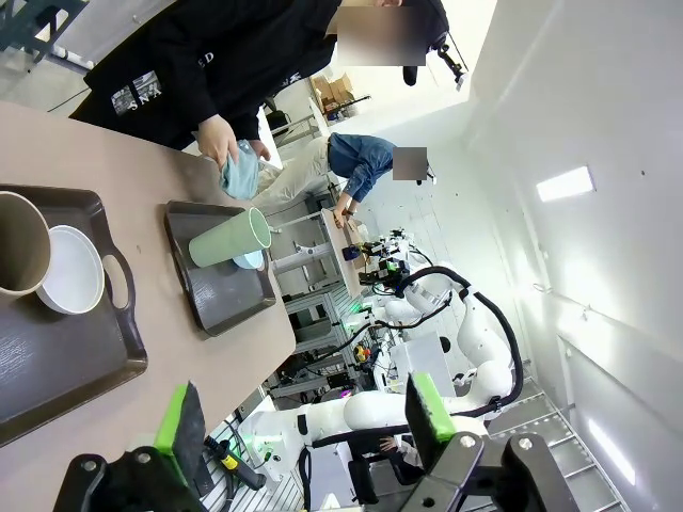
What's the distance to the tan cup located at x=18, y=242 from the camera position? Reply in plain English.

Seen from the camera, the tan cup located at x=18, y=242 lies at a depth of 0.3 meters.

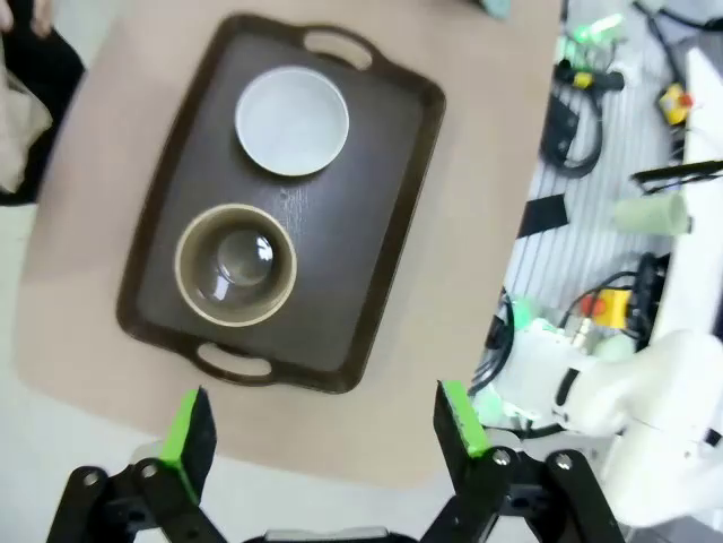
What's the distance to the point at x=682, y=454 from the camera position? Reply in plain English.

Seen from the camera, the point at x=682, y=454 lies at a depth of 0.3 meters.

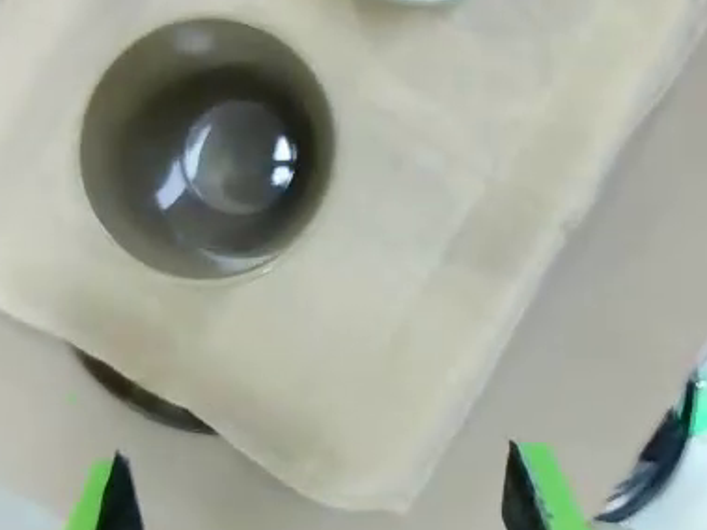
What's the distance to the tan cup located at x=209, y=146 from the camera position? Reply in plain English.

Seen from the camera, the tan cup located at x=209, y=146 lies at a depth of 0.4 meters.

